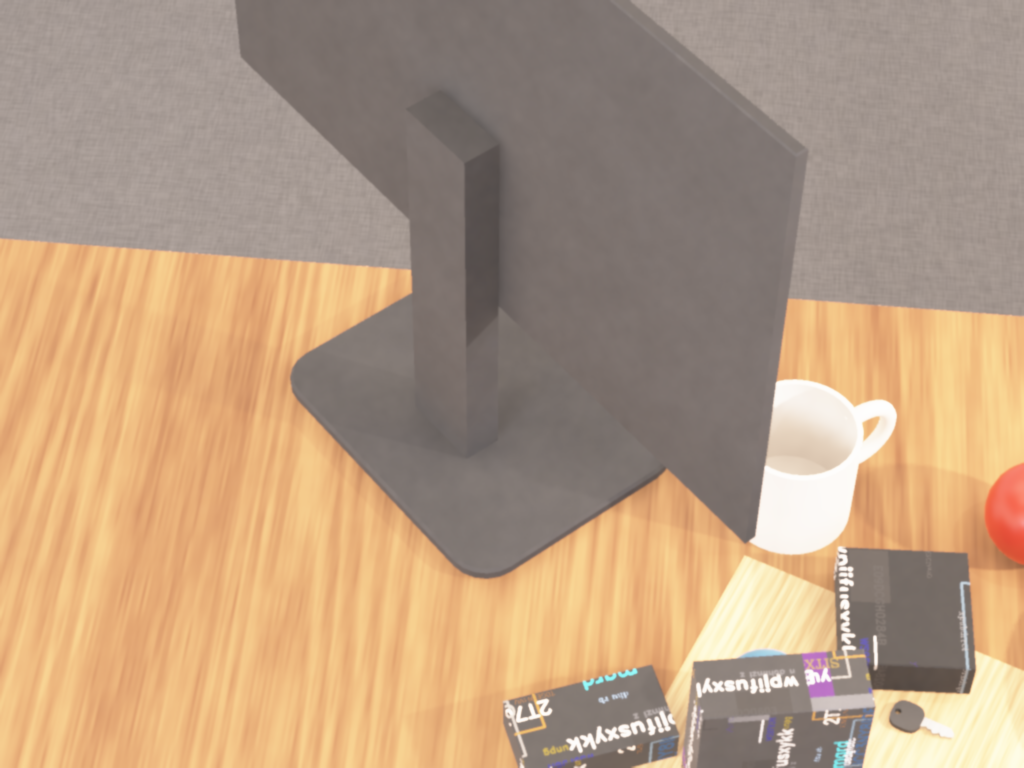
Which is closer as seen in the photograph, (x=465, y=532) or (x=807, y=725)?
(x=807, y=725)

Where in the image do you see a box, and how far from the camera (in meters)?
[593, 723], 1.502 meters

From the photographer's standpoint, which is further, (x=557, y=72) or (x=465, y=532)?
(x=465, y=532)

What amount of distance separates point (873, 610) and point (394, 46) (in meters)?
0.443

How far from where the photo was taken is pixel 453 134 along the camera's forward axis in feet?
4.765

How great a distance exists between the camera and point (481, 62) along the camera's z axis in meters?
1.421

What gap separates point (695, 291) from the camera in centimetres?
135.0

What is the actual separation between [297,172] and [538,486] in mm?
1357

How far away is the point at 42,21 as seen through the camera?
3.085 metres

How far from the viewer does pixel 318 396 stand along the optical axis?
1.678 metres

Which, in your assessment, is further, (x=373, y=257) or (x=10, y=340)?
(x=373, y=257)

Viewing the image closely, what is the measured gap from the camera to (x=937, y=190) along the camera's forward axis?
2.918 meters

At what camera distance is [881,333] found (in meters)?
1.730

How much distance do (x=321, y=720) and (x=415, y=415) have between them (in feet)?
0.761

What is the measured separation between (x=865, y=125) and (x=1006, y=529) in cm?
146.5

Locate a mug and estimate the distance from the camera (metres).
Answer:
(811,448), 1.646 metres

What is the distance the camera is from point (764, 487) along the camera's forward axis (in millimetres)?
1570

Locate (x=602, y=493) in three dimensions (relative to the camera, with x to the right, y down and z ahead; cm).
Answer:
(5.7, 7.0, 163.0)

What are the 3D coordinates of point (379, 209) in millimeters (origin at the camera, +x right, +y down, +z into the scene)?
(-149, -197, 2892)
